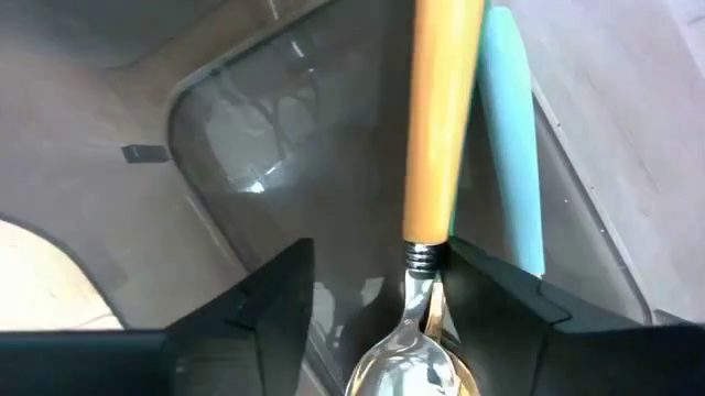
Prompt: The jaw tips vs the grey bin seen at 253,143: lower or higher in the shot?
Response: Lower

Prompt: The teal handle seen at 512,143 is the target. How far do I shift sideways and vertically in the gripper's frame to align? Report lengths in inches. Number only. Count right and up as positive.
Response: (+1.5, +1.3)

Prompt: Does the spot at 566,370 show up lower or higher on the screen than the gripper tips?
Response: Lower

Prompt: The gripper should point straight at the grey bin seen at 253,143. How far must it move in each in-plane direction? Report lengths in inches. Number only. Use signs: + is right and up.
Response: (-1.7, +1.1)

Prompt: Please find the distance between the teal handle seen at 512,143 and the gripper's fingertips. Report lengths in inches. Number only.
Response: 2.1

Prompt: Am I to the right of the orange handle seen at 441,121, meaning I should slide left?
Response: No

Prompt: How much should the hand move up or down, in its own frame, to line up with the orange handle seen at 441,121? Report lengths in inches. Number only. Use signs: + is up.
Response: +1.6

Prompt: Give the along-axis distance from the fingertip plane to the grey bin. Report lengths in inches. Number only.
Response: 1.1

